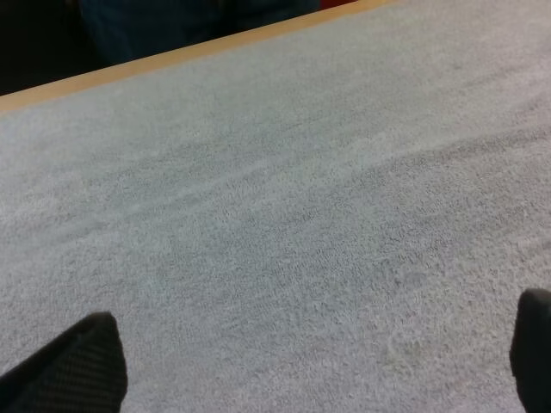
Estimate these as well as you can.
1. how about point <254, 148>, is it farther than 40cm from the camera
yes
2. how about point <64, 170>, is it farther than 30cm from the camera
yes
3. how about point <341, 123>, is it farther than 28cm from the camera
yes
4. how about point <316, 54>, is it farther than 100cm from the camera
no
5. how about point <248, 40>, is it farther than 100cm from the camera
no
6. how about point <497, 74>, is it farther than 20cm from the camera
yes
